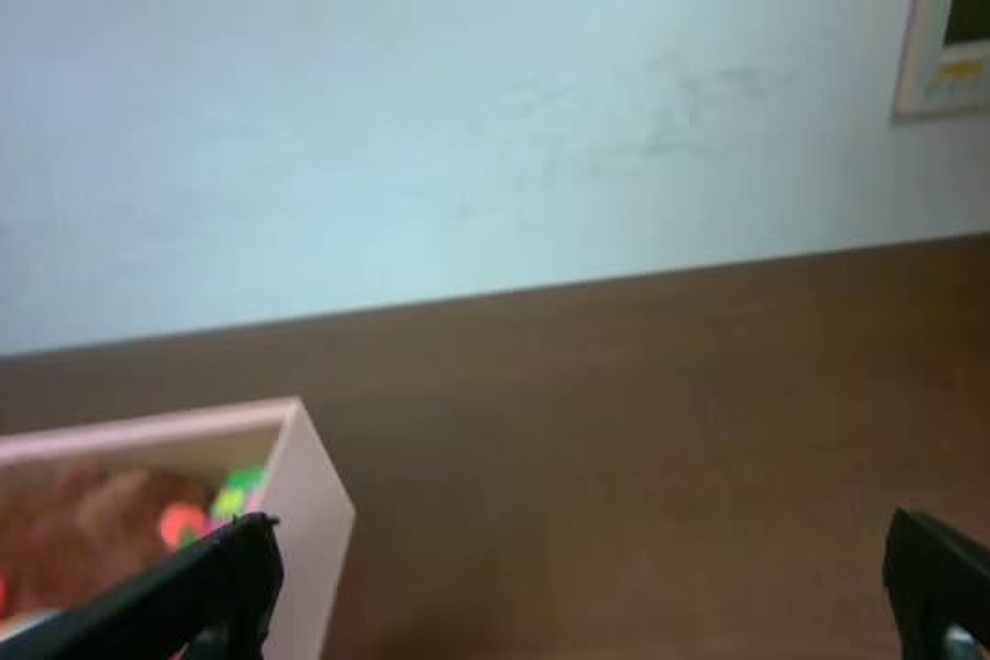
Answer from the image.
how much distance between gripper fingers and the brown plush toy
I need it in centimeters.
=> 34 cm
